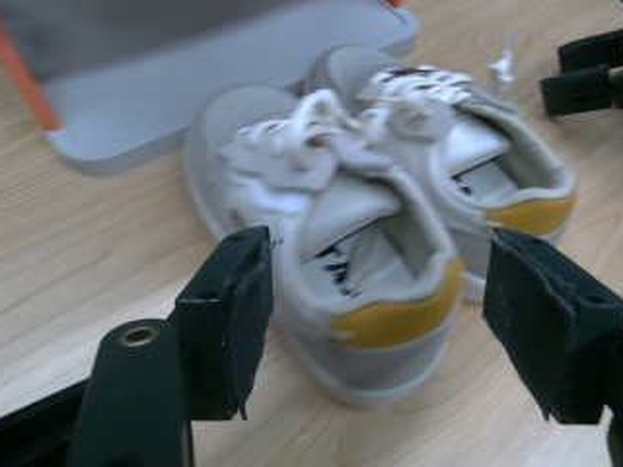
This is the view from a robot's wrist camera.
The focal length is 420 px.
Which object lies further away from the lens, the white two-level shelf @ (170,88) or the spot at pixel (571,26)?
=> The farther one is the spot at pixel (571,26).
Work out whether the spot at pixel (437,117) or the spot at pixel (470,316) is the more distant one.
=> The spot at pixel (470,316) is more distant.
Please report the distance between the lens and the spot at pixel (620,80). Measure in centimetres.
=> I'd estimate 22.0 cm.
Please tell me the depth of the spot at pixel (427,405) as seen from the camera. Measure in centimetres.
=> The depth is 16.8 cm.
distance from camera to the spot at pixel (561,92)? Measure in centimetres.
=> It's roughly 24.7 cm from the lens.
